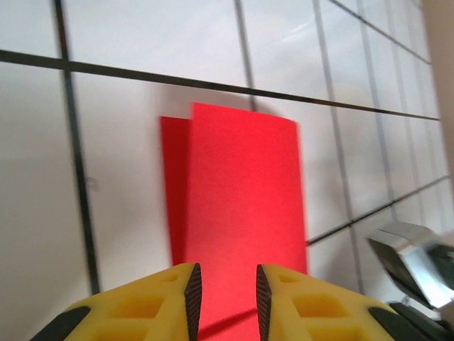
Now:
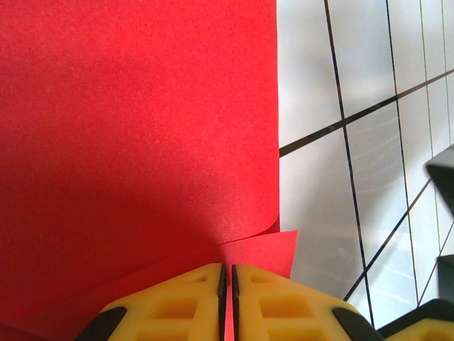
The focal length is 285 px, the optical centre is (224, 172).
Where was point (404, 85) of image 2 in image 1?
[397, 193]
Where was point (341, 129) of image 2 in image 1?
[347, 227]
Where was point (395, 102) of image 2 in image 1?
[390, 206]
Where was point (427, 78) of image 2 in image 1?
[417, 186]
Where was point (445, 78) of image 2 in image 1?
[434, 185]
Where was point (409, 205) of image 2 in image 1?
hidden
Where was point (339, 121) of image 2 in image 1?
[346, 221]
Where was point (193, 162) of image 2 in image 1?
[261, 248]
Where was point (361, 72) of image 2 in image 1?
[362, 186]
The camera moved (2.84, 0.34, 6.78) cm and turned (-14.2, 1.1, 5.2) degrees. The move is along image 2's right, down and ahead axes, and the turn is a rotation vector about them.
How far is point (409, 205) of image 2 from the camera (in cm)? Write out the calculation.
Same point in image 1: hidden, so can't triangulate
Depth: about 25.4 cm
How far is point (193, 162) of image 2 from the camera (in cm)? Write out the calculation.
Same point in image 1: (261, 248)
Lens distortion: small
Without the rotation = (261, 248) rotated by (14.2, -1.1, -5.2) degrees = (258, 172)
Disparity in x = 258 - 193 = 65 px
Pixels from centre = 258 - 224 = 34 px
Depth = (focal length * move right - pixels from centre * move ahead) / disparity = (285 * 2.84 - 34 * 6.78) / 65 = (809.4 - 230.52) / 65 = 578.88 / 65 = 8.9 cm
